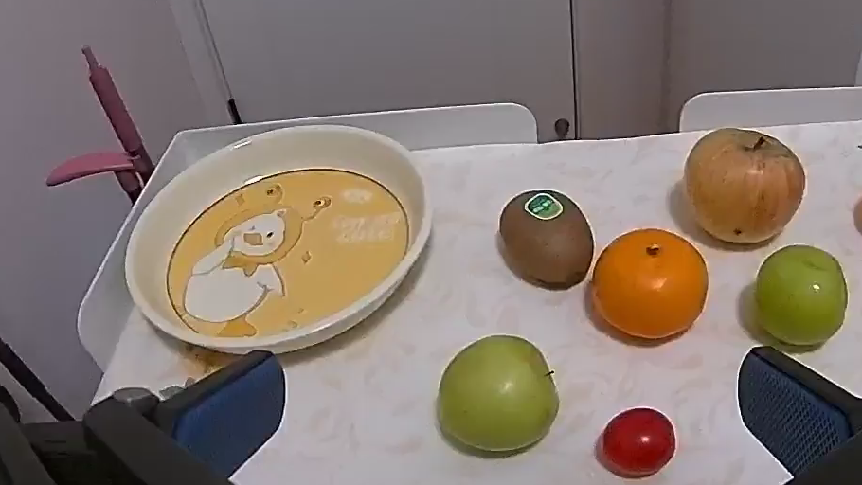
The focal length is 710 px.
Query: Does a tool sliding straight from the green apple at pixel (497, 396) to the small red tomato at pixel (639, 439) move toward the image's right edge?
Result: yes
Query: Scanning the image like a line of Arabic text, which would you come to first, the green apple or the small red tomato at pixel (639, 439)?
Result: the small red tomato
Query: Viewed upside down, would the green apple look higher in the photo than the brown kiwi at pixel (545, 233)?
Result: yes
